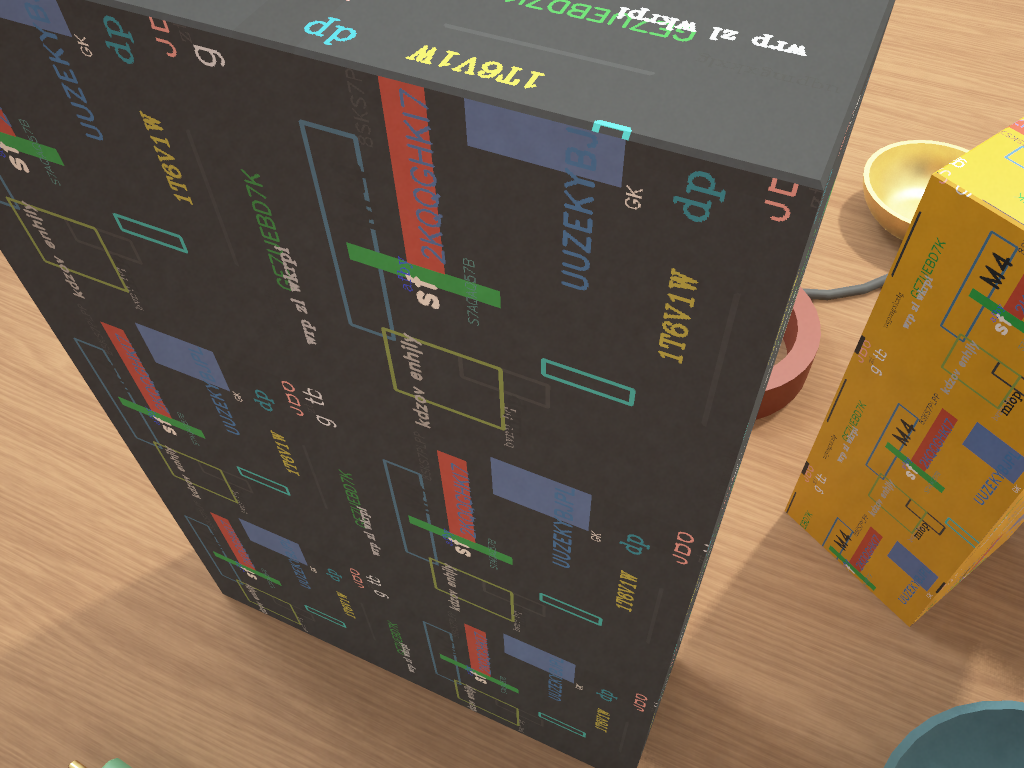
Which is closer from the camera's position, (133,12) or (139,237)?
(133,12)

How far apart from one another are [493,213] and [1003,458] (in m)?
0.227

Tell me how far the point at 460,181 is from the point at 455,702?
10.88 inches

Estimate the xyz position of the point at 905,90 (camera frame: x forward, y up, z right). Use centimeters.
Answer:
(61.6, 20.3, 27.2)

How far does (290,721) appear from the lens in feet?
1.185

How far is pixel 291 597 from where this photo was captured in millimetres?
353

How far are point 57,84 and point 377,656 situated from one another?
25.9 cm

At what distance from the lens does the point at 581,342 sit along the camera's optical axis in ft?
0.515

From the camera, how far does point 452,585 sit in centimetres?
26.9

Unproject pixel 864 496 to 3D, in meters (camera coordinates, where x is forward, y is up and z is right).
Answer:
(0.360, -0.046, 0.143)

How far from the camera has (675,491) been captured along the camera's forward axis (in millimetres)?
179

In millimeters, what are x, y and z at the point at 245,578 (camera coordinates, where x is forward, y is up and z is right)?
(361, -79, -108)

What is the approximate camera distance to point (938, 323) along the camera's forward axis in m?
0.285

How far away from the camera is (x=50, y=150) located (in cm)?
18.5

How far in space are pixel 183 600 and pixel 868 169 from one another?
436 mm

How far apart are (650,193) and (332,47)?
0.053 m

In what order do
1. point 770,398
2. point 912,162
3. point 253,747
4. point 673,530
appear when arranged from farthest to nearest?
point 912,162 → point 770,398 → point 253,747 → point 673,530

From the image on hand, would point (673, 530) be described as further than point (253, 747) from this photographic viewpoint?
No

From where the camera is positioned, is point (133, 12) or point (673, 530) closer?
point (133, 12)

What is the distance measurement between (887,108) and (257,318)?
0.539 m

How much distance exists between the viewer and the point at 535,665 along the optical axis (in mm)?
290

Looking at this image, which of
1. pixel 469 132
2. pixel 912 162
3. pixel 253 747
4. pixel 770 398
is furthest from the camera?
pixel 912 162

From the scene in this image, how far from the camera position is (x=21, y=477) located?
1.431ft
